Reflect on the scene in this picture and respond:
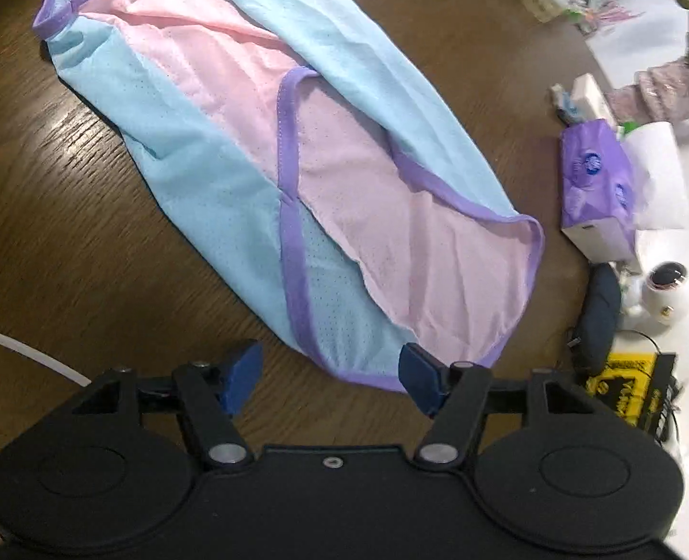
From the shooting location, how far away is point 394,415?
0.624 ft

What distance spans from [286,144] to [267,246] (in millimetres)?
54

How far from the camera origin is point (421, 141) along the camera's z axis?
0.716 feet

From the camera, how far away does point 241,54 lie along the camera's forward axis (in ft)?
0.530

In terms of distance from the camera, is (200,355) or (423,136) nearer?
(200,355)

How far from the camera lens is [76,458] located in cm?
4.3

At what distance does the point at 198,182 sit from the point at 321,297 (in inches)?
3.12

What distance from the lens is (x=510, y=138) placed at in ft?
0.915

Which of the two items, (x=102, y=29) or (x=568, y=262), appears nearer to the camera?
(x=102, y=29)

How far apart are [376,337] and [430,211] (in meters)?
0.085

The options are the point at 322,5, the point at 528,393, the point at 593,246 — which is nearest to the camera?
the point at 528,393

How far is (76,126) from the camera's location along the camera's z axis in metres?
0.119

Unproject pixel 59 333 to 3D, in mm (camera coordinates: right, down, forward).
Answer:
(-116, 24, 112)

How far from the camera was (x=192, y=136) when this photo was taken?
14.4 cm

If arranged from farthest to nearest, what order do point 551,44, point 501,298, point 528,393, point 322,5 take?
point 551,44
point 501,298
point 322,5
point 528,393

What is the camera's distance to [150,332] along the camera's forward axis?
5.25 inches

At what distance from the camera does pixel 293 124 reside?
0.174 metres

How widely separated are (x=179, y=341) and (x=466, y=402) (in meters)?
0.115

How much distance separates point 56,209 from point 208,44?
115mm

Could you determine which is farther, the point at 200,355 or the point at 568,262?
the point at 568,262

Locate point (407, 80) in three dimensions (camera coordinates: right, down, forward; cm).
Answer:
(4.4, -13.7, 22.0)

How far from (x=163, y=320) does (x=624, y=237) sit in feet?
1.237

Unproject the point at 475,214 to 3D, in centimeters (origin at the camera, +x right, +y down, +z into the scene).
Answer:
(9.0, -4.4, 23.6)
